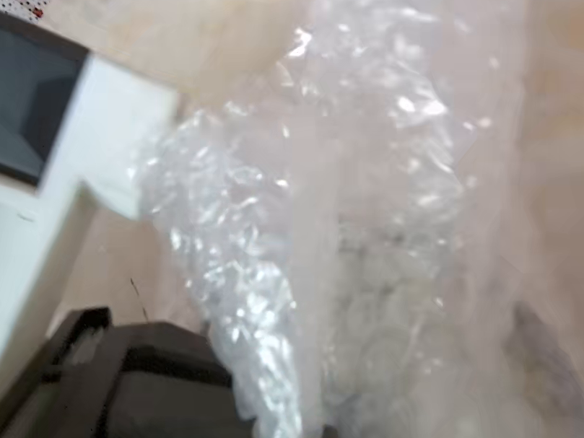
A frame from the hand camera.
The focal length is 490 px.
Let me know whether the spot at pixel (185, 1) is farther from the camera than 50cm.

no

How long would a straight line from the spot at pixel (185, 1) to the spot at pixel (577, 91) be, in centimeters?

30.1cm

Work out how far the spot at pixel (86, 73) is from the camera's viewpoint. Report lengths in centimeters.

10.8cm

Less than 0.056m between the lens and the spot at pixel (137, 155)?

no

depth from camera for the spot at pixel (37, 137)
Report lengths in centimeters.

10.7cm

